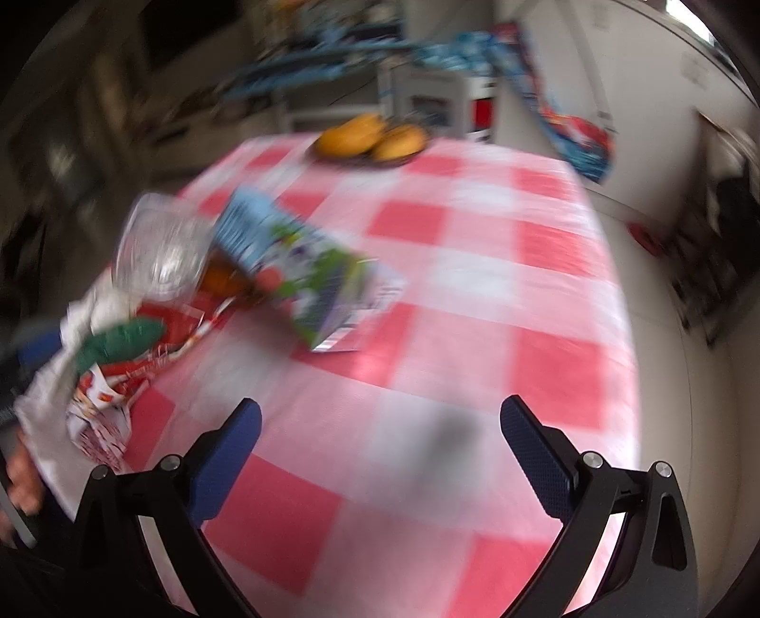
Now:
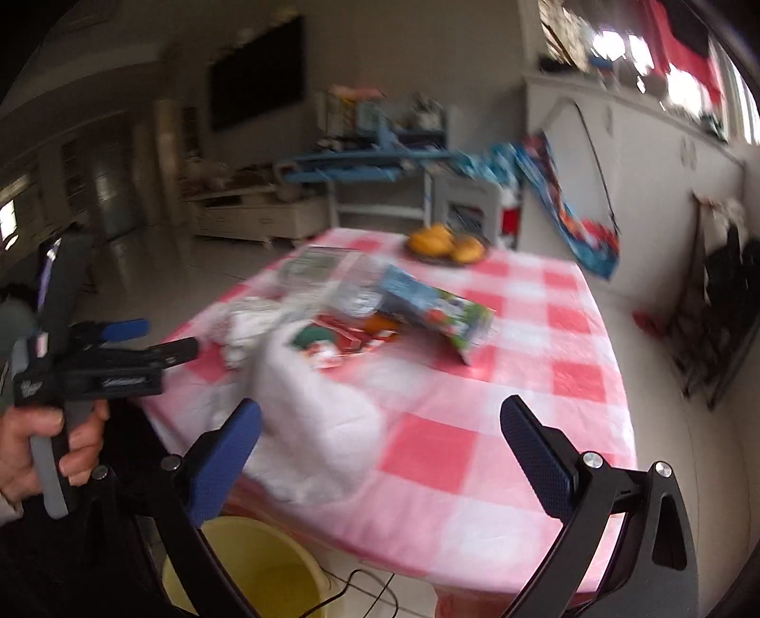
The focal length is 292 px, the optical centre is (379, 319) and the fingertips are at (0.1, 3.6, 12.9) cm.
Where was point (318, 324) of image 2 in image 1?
[137, 316]
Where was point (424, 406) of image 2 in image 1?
[268, 435]
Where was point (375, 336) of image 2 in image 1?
[212, 313]
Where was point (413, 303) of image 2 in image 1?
[244, 258]
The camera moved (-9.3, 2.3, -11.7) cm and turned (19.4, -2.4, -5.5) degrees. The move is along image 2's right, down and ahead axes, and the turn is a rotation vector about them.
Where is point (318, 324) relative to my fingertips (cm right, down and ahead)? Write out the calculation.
In image 1: (137, 316)
Lens distortion: too large to triangulate
Estimated depth ≈ 27.8 cm
Right of the camera = (x − centre x) × depth ÷ focal length = (318 − 379) × 27.8 ÷ 292 = -5.8 cm
Down from the camera = (y − centre y) × depth ÷ focal length = (324 − 319) × 27.8 ÷ 292 = 0.5 cm
Offset = (right, down, depth) − fingertips = (-5.8, 0.5, 27.8) − (0.1, 3.6, 12.9) = (-5.9, -3.1, 14.9) cm
Between the fingers? no
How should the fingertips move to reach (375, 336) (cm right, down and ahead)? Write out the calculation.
In image 1: (212, 313)
Lens distortion: noticeable, but triangulation still works here
With the camera's turn undone = (212, 313) rotated by (-19.4, 2.4, 5.5) degrees = (218, 398)
Shift in x = 218 − 375 = -157 px
Pixels from centre = 218 − 379 = -161 px
Depth = (focal length × move right − pixels from centre × move ahead) ÷ shift = (292 × (-9.3) − (-161) × (-11.7)) ÷ (-157) = (-2715.6 − 1883.7) ÷ (-157) = -4599.3 ÷ (-157) = 29.3 cm
Right of the camera = (x − centre x) × depth ÷ focal length = (375 − 379) × 29.3 ÷ 292 = -0.4 cm
Down from the camera = (y − centre y) × depth ÷ focal length = (336 − 319) × 29.3 ÷ 292 = 1.7 cm
Offset = (right, down, depth) − fingertips = (-0.4, 1.7, 29.3) − (0.1, 3.6, 12.9) = (-0.5, -1.9, 16.4) cm
Between the fingers? no
